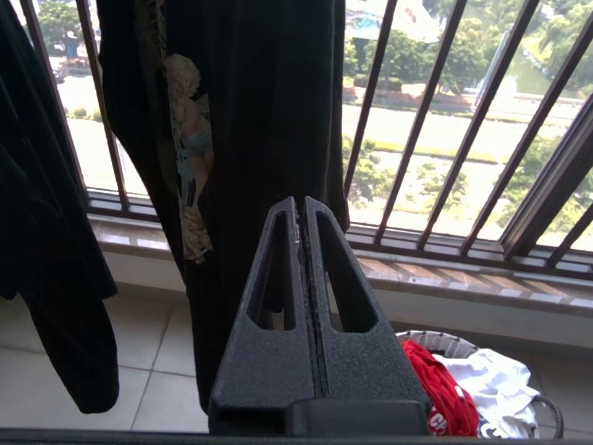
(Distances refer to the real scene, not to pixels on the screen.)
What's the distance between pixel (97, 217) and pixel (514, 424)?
1269 millimeters.
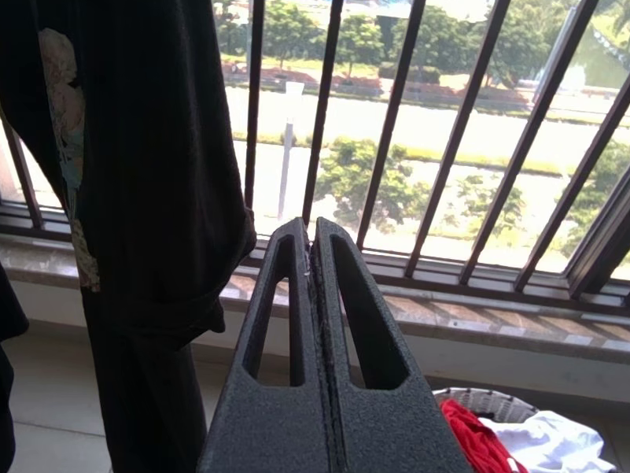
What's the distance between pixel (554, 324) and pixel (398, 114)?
638 millimeters.
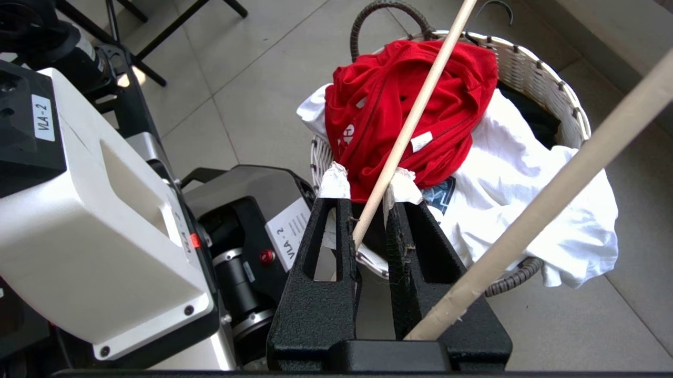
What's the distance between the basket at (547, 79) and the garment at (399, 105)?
194 millimeters.
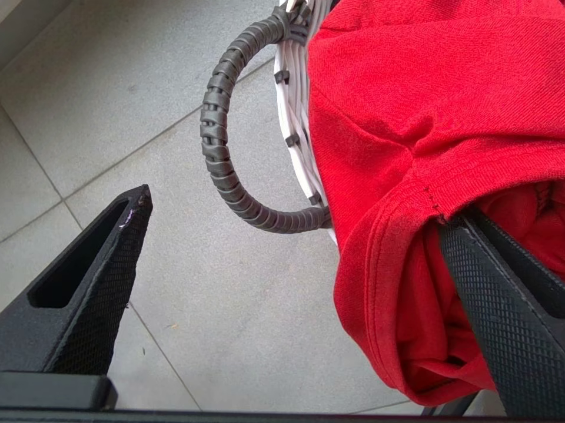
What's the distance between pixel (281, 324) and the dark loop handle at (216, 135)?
602 millimeters.
